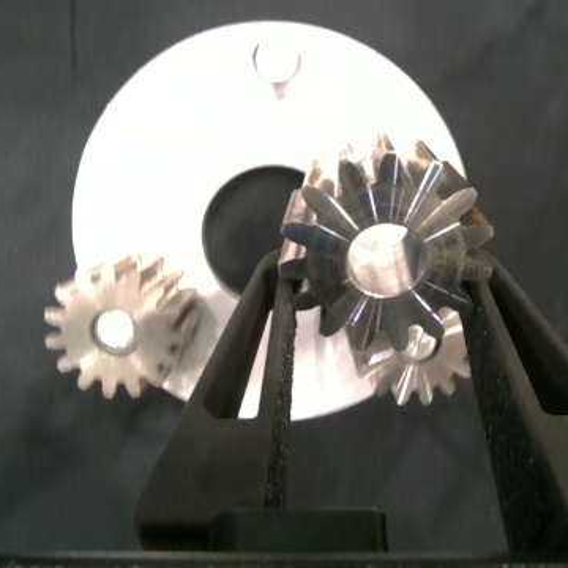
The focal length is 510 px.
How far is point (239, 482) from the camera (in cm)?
6.8
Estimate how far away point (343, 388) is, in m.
0.192
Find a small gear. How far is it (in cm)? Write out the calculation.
Location: (125, 316)
Edge pixels: (58, 350), (196, 306)
Size in pixels = √((196 - 58)² + (350 - 306)²) = 145 px
Actual size ≈ 4.4 cm
Depth = focal length × actual size / size in pixels = 510 × 4.4 / 145 = 15.5 cm
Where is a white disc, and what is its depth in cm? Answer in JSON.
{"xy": [205, 120], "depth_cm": 16.8}
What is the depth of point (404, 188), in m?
0.098
